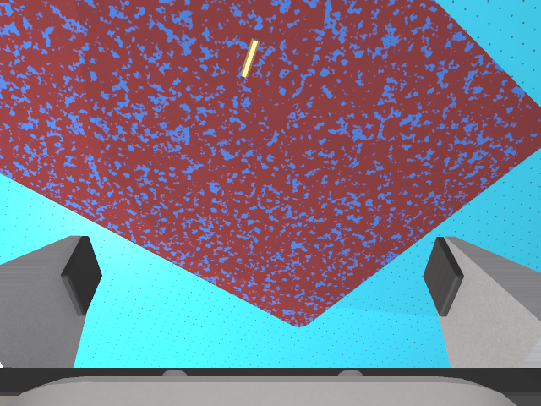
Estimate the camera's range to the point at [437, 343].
The camera sees the point at [437, 343] at a depth of 610 mm.
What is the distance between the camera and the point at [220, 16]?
From where the picture was taken, the point at [220, 16] is about 349 mm away.
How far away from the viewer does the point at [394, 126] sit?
The point at [394, 126] sits 405 mm from the camera.
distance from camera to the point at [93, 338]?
In camera coordinates, the point at [93, 338] has a depth of 622 mm.
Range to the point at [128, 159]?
The estimated depth of the point at [128, 159] from the camera is 433 mm.
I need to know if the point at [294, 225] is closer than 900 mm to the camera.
Yes.
